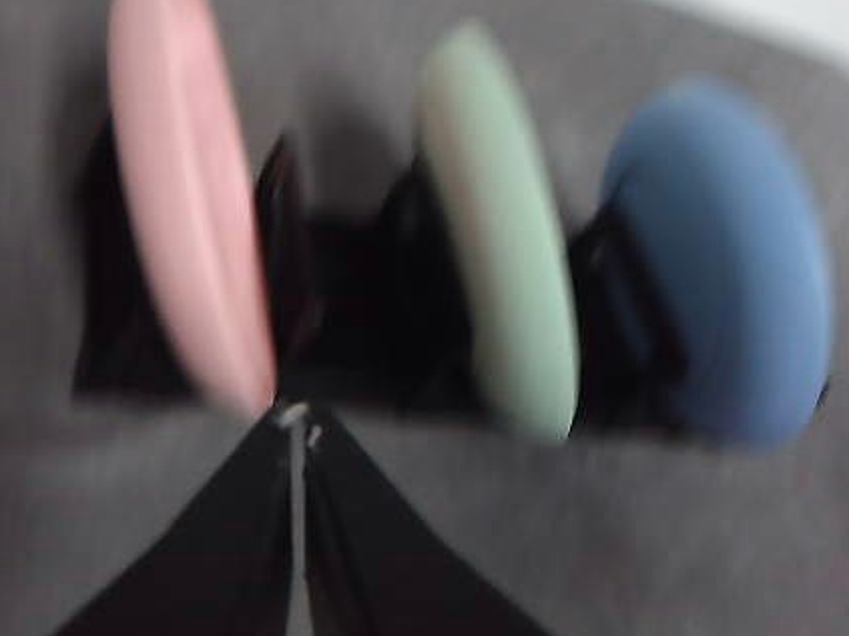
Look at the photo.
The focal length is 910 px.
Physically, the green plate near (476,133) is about 18.0 centimetres in length.
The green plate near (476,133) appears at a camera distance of 35.9 centimetres.
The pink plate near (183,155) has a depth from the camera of 27.3 centimetres.
